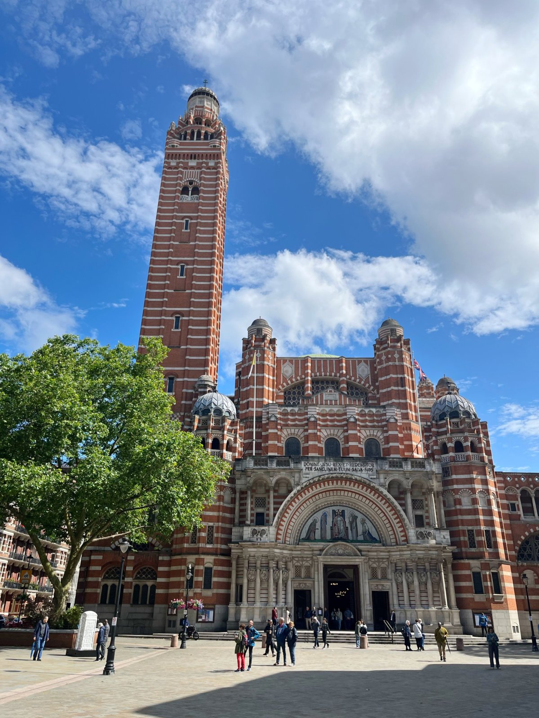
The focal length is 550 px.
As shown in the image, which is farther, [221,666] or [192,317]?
[192,317]

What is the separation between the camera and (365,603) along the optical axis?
4038 cm

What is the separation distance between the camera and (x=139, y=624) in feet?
136

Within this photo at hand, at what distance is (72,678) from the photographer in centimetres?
1672

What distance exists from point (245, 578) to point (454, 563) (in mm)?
16416

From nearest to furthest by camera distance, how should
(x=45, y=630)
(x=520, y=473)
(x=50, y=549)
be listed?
(x=45, y=630) → (x=520, y=473) → (x=50, y=549)

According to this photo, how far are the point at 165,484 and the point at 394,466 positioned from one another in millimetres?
21558

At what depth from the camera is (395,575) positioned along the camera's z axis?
40.7 metres

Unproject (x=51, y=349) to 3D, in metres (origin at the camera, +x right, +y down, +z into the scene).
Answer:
(-12.51, -0.53, 31.27)

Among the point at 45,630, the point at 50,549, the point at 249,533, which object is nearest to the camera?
the point at 45,630

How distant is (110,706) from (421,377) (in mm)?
71175

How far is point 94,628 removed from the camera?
23.8 m

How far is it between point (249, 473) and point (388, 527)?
1156 cm

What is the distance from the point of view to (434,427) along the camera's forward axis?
1951 inches

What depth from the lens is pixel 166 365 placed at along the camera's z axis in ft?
176

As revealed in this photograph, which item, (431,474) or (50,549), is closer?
(431,474)

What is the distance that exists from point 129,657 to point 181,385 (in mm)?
31198

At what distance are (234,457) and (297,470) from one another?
5890 mm

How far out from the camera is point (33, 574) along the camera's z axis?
53562mm

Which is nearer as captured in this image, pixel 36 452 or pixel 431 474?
pixel 36 452

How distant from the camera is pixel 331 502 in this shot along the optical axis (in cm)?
4334

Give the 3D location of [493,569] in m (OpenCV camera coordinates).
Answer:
(17.28, 16.24, 41.97)

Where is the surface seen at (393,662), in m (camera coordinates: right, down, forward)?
(5.51, 13.48, 24.19)
